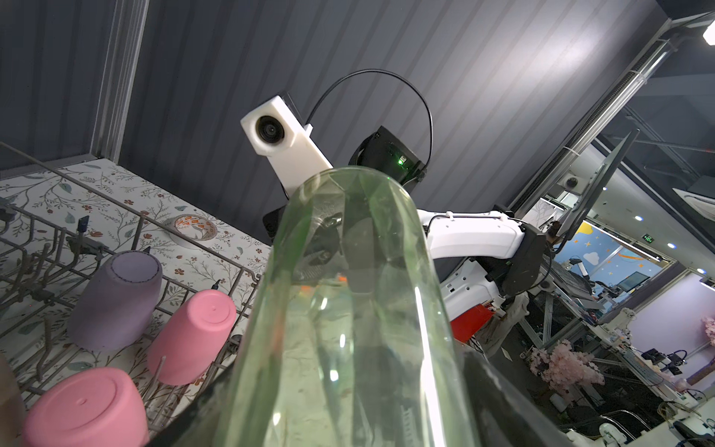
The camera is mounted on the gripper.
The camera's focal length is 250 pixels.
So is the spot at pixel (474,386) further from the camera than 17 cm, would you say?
no
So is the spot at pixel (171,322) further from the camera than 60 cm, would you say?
no
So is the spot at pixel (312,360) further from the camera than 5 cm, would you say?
yes
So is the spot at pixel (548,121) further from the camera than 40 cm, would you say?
yes
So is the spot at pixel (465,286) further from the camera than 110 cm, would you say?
no
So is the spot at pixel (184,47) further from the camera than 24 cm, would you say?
yes
